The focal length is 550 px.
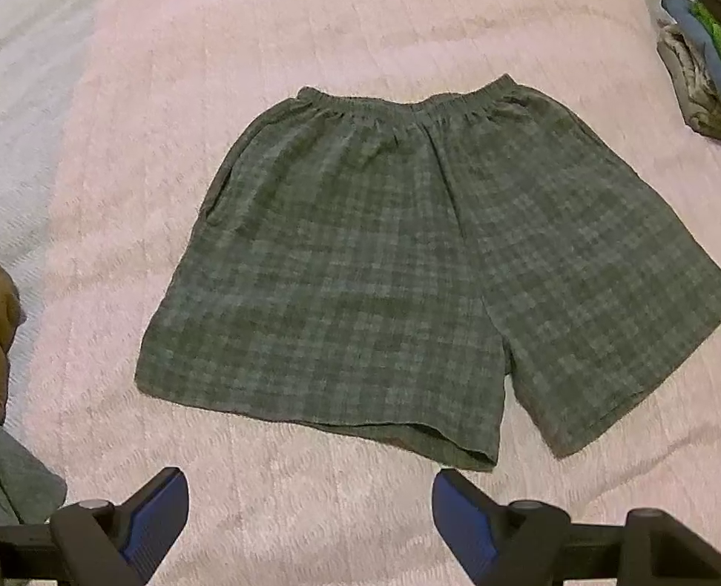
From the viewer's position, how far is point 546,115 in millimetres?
569

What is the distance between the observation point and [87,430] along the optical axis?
1.241ft

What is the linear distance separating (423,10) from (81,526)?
747 millimetres

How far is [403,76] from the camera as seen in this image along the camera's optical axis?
60.2cm

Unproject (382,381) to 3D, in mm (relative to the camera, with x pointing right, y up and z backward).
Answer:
(16, -65, -404)

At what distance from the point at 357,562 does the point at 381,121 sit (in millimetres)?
414

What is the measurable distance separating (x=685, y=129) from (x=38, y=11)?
947 mm

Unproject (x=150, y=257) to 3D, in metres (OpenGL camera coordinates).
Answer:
(-0.184, 0.034, -0.463)

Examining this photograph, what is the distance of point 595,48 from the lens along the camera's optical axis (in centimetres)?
65.8

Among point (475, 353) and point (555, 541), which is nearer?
point (555, 541)

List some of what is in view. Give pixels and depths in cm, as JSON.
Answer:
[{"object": "bed", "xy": [336, 5], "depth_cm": 68.3}, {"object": "plaid shorts", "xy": [416, 272], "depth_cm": 46.1}]

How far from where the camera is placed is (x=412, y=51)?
63.1cm

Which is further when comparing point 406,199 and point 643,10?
point 643,10

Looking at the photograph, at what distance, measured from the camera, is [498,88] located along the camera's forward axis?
58.8cm

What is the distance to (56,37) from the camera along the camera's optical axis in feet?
2.15

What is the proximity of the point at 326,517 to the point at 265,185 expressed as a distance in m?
0.29

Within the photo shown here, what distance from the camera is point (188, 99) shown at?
0.57 metres

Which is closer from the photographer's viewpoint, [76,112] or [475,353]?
[475,353]
